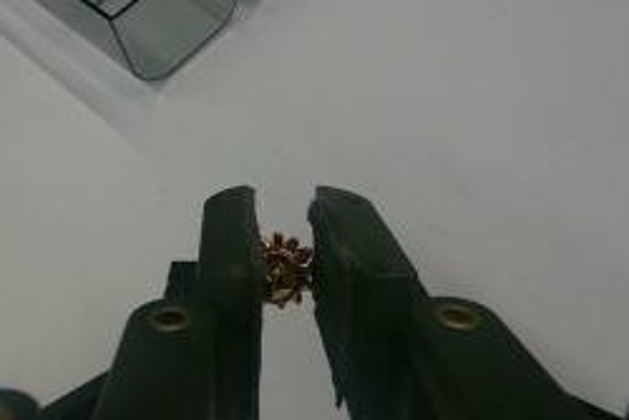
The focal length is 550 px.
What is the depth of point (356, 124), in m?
0.21
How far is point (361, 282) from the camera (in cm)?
7.6
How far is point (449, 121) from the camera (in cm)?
20.7
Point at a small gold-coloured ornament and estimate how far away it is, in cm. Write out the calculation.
Location: (285, 257)
Opposite edges: (286, 240), (286, 300)
Size in the image = 300 - 240 = 60 px
Actual size ~ 1.1 cm
Depth = focal length * actual size / size in the image = 550 * 1.1 / 60 = 10.1 cm
